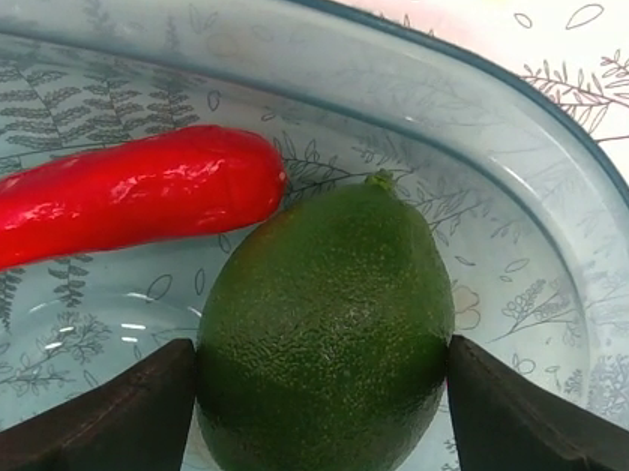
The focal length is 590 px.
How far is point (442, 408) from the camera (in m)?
0.213
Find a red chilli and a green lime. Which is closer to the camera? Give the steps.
Red chilli: pixel (57, 219), depth: about 14.8 cm
Green lime: pixel (326, 339), depth: about 12.6 cm
Depths: 12.6 < 14.8
Answer: green lime
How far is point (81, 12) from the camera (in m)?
0.158
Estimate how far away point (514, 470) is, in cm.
9.7
